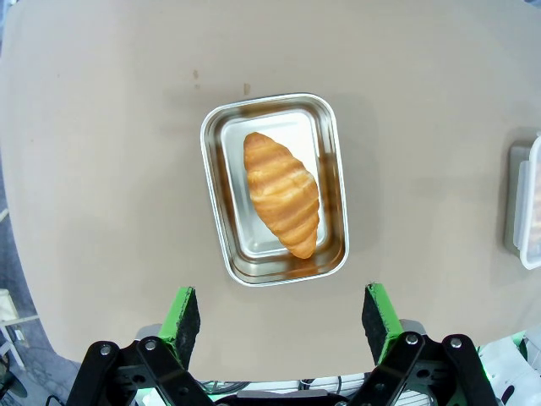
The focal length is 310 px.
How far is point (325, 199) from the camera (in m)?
0.340
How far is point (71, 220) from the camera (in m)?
0.348
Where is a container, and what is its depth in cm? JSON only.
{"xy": [299, 120], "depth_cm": 32.0}
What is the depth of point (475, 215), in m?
0.352
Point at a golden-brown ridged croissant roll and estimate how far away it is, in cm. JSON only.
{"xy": [282, 188], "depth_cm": 29.6}
